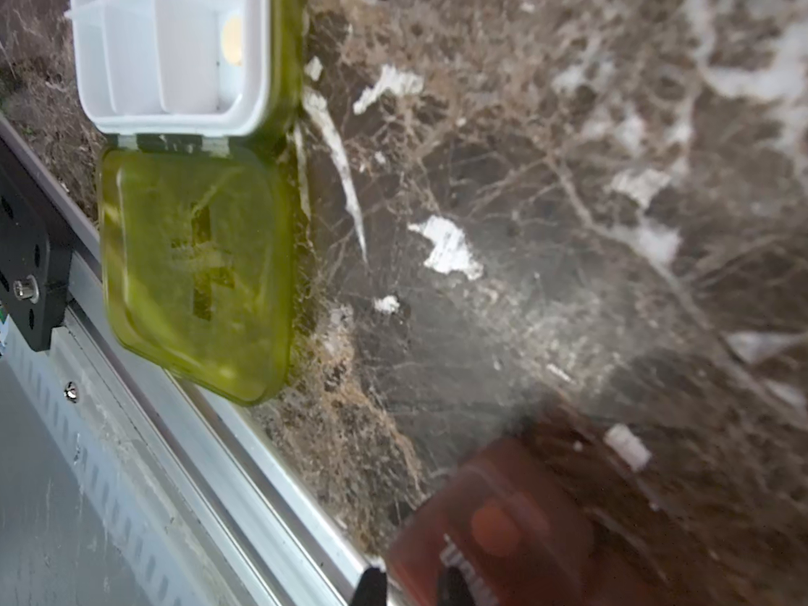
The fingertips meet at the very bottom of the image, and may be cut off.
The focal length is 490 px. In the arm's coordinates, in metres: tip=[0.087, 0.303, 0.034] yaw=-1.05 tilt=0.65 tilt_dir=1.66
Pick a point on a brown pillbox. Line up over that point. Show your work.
Brown pillbox: at (545, 596)
Spot straight below the gripper: (423, 581)
Error right in the picture ≈ 0.024 m
Error up in the picture ≈ 0.005 m (measured parallel to the ground, though from here the point appears below the landing spot)
Picture right, in the arm's axes = (cos(yaw), sin(yaw)) = (cos(-1.05), sin(-1.05)) = (0.498, -0.867)
Picture up, in the arm's axes = (-sin(yaw), cos(yaw)) = (0.867, 0.498)
Move = error right × picture right + error up × picture up = 0.024 × (0.498, -0.867) + 0.005 × (0.867, 0.498) = (0.016, -0.018) m
Goal = tip + move = (0.087, 0.303) + (0.016, -0.018) = (0.103, 0.285) m
Length of the move = √(0.016² + (-0.018)²) = 0.024 m
Lined up before the move (within 0.02 m)? 0.024 ≥ 0.02, so no
